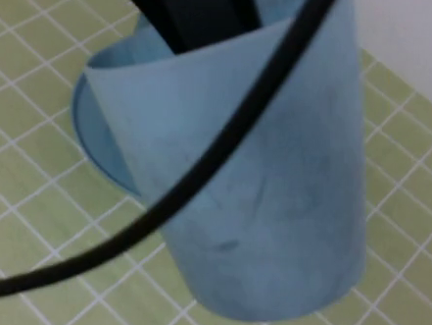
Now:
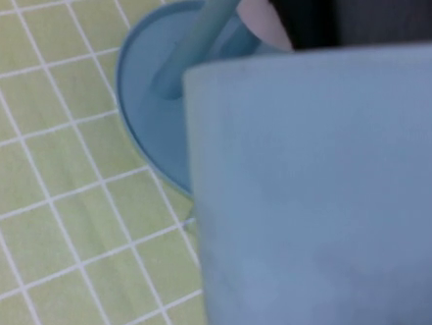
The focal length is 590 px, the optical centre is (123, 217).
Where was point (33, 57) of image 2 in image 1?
[0, 138]
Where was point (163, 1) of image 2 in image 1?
[92, 57]
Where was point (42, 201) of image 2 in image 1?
[49, 255]
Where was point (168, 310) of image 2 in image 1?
[187, 311]
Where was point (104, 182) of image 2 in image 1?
[95, 222]
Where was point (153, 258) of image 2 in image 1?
[159, 272]
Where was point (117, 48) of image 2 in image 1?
[67, 107]
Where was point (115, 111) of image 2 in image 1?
[84, 160]
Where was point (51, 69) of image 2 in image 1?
[18, 143]
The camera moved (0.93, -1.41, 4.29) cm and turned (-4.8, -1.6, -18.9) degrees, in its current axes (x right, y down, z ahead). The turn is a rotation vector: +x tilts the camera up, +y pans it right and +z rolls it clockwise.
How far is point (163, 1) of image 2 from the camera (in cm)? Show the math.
Same point in image 1: (92, 57)
Lens distortion: small
Corrected for the turn = (92, 57) rotated by (4.8, 1.6, 18.9) degrees = (171, 5)
Disparity in x = 171 − 163 = 8 px, too small to triangulate
Depth ≈ 44.2 cm
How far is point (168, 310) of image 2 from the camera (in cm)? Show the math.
Same point in image 1: (187, 311)
Lens distortion: small
Corrected for the turn = (187, 311) rotated by (4.8, 1.6, 18.9) degrees = (177, 280)
Disparity in y = 280 − 310 = -30 px
Pixels from centre = 280 − 217 = 63 px
Depth = (focal length × move down − pixels from centre × move ahead) ÷ disparity = (590 × (-1.41) − 63 × 4.29) ÷ (-30) = (-831.9 − 270.27) ÷ (-30) = -1102.17 ÷ (-30) = 36.7 cm
